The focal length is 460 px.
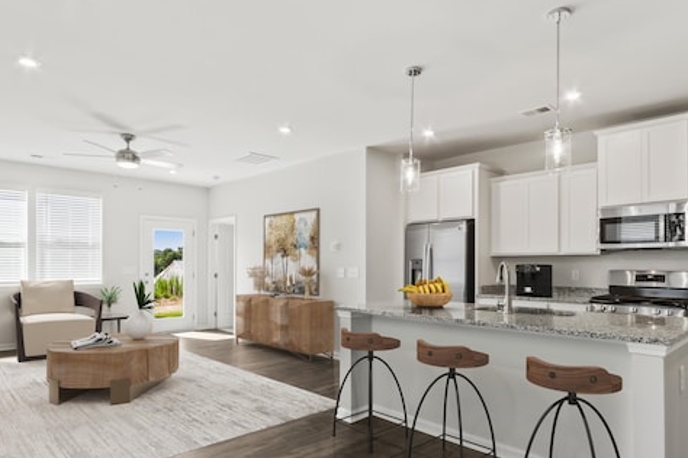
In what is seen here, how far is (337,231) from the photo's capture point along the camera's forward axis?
6.12 m

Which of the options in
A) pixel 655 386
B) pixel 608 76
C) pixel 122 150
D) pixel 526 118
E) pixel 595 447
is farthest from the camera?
pixel 122 150

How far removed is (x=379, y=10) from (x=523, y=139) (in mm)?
3433

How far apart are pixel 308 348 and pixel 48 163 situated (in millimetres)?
4719

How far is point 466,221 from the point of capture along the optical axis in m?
5.44

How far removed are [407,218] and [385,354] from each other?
2727 millimetres

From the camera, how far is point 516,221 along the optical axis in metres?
5.34

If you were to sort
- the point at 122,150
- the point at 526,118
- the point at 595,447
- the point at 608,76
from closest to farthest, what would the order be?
1. the point at 595,447
2. the point at 608,76
3. the point at 526,118
4. the point at 122,150

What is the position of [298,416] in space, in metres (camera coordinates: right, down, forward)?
(-0.38, 1.55, 3.74)

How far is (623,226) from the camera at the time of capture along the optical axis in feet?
14.4

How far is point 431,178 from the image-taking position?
584 centimetres

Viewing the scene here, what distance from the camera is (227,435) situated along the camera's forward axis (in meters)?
3.34

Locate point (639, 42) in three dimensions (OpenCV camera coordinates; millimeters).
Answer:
(1902, -1197, 2996)

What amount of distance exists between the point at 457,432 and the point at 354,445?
74 cm

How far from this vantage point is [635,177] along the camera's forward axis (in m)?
4.30

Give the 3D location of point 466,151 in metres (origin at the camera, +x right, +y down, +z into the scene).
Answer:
(1.61, -1.01, 6.07)

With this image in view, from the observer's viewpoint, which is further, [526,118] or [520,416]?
[526,118]

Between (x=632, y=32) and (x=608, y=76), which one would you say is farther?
(x=608, y=76)

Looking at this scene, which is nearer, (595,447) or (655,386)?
(655,386)

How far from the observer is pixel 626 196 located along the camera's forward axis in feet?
14.3

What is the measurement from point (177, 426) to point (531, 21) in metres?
3.74

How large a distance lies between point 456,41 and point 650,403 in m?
2.35

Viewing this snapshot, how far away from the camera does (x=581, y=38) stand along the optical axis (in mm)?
2947
